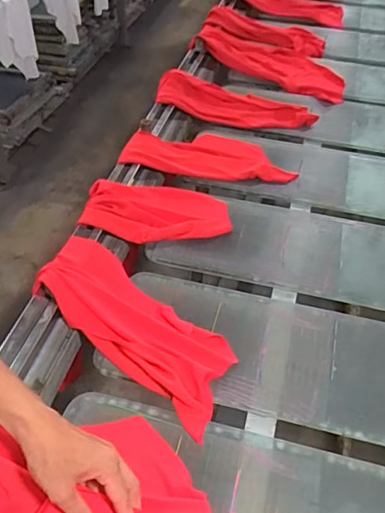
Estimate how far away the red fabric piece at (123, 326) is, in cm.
74.3
